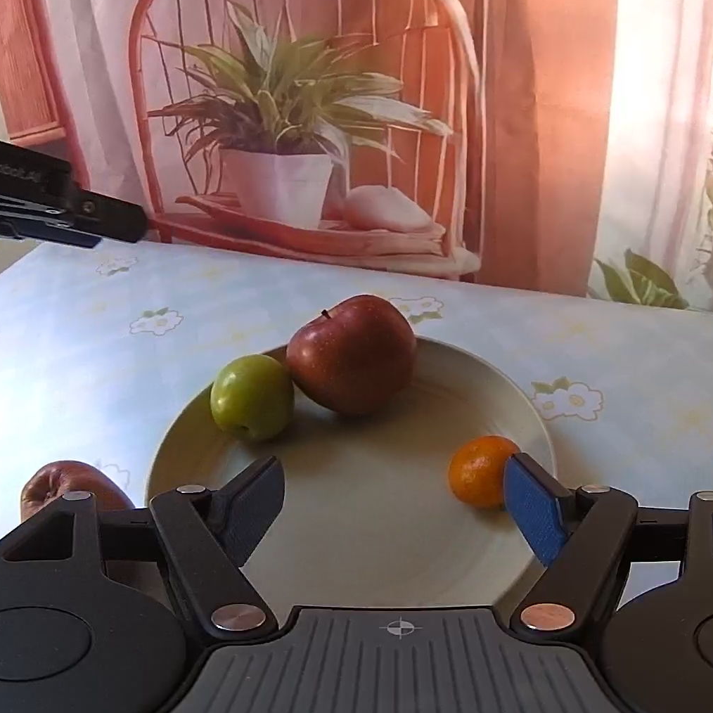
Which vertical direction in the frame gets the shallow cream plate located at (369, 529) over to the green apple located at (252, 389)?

up

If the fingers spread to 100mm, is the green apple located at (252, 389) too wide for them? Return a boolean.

false

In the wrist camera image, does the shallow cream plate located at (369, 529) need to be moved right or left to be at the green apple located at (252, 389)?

left

